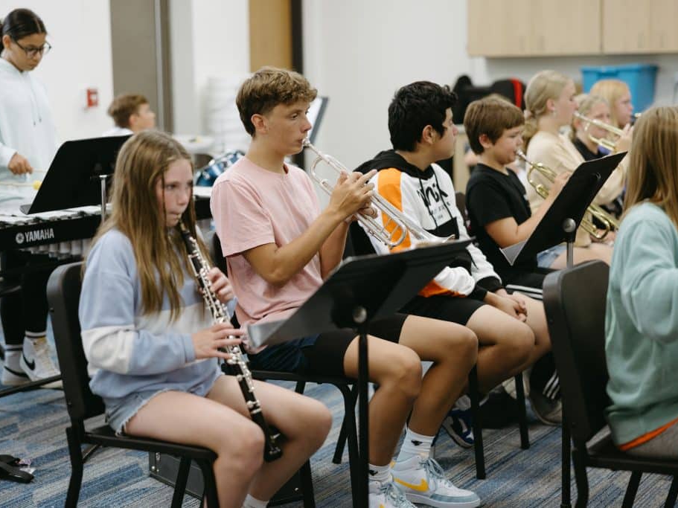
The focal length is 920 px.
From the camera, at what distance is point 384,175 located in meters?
2.76

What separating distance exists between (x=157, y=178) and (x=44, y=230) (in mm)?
1234

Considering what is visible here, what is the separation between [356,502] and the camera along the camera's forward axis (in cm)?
210

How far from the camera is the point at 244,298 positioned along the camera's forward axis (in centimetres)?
242

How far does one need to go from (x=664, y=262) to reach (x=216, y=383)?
100 centimetres

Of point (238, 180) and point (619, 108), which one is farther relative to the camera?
point (619, 108)

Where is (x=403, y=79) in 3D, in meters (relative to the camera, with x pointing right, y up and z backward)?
(0.54, 1.48, -7.81)

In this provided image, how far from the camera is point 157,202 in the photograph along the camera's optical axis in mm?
1996

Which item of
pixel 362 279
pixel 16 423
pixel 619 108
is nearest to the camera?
pixel 362 279

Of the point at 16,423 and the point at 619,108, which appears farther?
the point at 619,108

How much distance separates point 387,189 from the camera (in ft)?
8.96

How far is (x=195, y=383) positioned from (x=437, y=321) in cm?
81

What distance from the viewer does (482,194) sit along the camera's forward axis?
123 inches

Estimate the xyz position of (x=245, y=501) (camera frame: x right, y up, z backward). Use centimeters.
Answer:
(-21, -56, -209)

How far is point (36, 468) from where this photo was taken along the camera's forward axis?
9.55 ft

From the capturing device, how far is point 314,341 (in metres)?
2.39

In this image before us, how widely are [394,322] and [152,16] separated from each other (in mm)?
4997

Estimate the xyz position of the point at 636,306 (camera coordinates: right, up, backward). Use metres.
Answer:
(0.56, -0.10, -1.72)

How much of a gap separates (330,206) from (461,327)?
54 cm

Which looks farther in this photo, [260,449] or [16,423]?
[16,423]

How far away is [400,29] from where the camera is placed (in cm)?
775

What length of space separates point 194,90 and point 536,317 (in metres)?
4.43

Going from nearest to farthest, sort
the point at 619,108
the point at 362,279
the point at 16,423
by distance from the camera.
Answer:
the point at 362,279, the point at 16,423, the point at 619,108
